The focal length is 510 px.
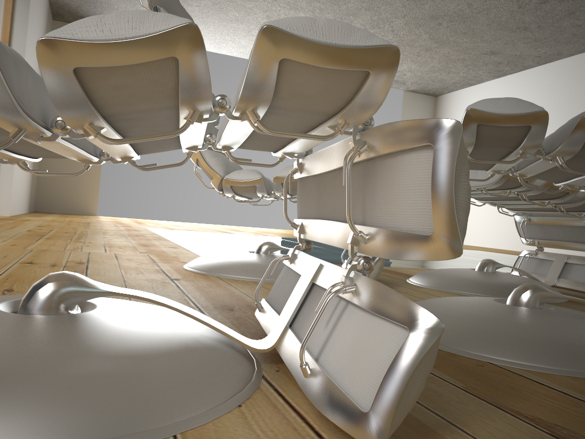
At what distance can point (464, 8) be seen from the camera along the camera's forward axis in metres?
5.12

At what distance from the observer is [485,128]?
32.2 inches

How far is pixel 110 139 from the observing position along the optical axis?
0.48 metres

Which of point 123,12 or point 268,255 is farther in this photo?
point 268,255

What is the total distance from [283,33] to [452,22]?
18.6 feet

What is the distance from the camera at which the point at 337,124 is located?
55 centimetres

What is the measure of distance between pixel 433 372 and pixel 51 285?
521 mm

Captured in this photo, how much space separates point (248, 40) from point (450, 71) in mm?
2877

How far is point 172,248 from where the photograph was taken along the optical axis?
2454mm

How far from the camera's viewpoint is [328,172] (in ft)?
2.29

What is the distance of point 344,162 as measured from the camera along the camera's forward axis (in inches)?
21.9

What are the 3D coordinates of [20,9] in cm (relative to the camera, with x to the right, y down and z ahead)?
(-240, -171, 446)

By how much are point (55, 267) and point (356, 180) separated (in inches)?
46.2

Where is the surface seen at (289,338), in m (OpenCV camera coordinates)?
(0.00, 0.17, 0.64)

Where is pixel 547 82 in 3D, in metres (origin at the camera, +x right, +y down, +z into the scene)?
(3.28, -1.57, 6.52)

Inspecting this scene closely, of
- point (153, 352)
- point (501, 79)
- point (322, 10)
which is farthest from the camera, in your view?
point (501, 79)

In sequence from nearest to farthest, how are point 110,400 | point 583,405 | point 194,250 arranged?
point 110,400
point 583,405
point 194,250

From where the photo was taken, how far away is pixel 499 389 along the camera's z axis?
66 centimetres

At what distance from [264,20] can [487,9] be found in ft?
7.95

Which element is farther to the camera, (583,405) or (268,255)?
(268,255)

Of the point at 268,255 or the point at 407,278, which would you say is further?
the point at 407,278

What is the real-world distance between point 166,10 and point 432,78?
651 cm

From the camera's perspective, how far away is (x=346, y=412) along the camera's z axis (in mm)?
447
